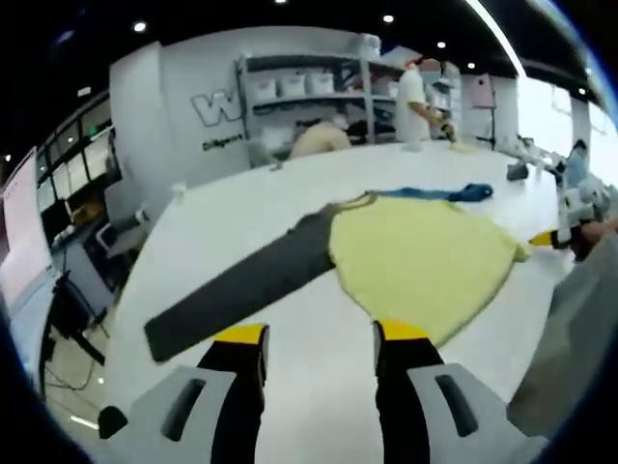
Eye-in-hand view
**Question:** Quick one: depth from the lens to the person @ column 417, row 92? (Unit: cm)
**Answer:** 119.7 cm

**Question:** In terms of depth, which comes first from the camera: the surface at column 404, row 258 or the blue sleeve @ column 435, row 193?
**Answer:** the surface at column 404, row 258

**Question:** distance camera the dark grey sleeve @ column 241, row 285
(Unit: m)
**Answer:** 0.292 m

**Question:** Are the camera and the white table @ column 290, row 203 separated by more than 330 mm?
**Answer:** yes

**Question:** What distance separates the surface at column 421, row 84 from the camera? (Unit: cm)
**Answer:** 117.7 cm

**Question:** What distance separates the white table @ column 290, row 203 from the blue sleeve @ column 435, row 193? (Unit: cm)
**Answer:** 39.5 cm

